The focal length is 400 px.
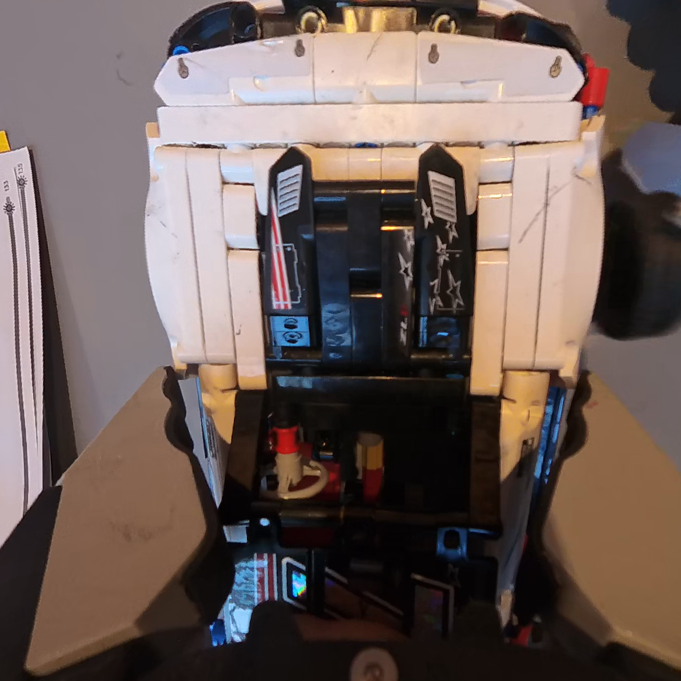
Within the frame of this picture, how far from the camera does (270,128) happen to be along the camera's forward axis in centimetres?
11.3

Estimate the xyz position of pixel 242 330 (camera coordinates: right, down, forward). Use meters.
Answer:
(-0.026, -0.001, 0.116)

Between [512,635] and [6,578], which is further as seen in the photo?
[512,635]

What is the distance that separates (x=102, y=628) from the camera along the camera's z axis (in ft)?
0.185

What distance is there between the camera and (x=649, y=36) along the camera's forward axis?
18.5 centimetres

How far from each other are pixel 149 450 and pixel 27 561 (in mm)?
28

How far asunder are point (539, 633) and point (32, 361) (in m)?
0.244

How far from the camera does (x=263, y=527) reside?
0.107m

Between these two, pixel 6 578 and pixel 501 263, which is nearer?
pixel 6 578

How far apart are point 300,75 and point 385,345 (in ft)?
0.227

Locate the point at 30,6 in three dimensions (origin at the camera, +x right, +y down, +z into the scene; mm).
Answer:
(-145, -156, 234)

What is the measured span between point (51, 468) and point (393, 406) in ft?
0.661

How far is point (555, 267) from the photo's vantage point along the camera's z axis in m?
0.103

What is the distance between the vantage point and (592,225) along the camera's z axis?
102 millimetres

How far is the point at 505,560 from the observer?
0.359 ft

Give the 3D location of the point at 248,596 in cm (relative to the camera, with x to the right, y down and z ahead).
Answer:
(-2.6, 7.6, 11.2)

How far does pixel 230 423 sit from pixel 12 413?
149mm

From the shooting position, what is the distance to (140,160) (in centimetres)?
22.0

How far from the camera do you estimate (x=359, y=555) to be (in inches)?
4.05

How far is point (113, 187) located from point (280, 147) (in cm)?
14.5
